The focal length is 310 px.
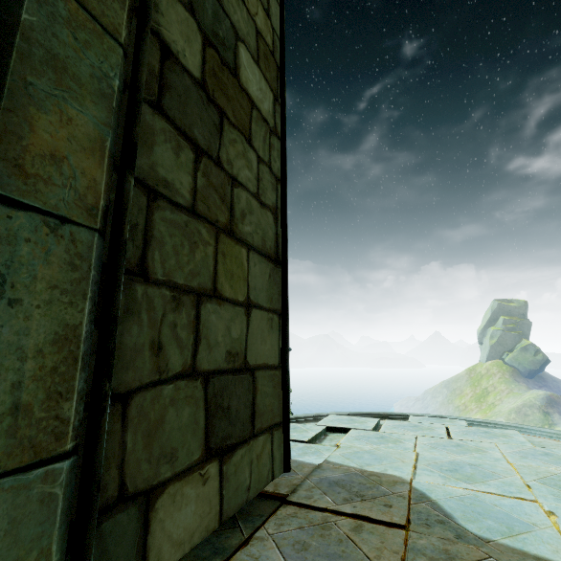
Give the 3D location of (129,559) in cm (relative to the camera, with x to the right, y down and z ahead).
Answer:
(-65, 121, 131)

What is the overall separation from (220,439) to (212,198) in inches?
63.3

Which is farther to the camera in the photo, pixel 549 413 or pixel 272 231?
pixel 549 413

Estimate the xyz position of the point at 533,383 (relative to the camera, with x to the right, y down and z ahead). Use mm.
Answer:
(47447, 19331, 57774)

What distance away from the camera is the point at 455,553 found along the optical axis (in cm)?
173

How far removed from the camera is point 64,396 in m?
1.10

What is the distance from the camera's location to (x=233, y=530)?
6.60ft

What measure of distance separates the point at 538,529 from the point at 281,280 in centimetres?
258

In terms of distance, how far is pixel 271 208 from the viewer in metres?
3.05

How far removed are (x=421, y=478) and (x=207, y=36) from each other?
4135 millimetres

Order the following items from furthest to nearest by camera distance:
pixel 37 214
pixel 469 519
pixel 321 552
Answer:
pixel 469 519 > pixel 321 552 > pixel 37 214

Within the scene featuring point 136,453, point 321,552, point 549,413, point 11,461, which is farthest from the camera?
point 549,413

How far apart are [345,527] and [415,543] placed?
0.43 meters

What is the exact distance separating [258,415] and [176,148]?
6.56 ft

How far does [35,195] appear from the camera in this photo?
1.08 meters

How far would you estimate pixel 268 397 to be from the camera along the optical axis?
2595 mm

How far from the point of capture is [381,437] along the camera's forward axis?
4.26m

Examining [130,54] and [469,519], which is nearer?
[130,54]

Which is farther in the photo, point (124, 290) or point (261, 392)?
point (261, 392)

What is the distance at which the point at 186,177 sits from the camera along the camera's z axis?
1919mm

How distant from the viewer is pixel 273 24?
3638 millimetres

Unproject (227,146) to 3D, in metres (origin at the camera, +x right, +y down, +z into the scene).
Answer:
(-0.42, -1.05, 2.43)

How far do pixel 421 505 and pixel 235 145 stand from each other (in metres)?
3.16
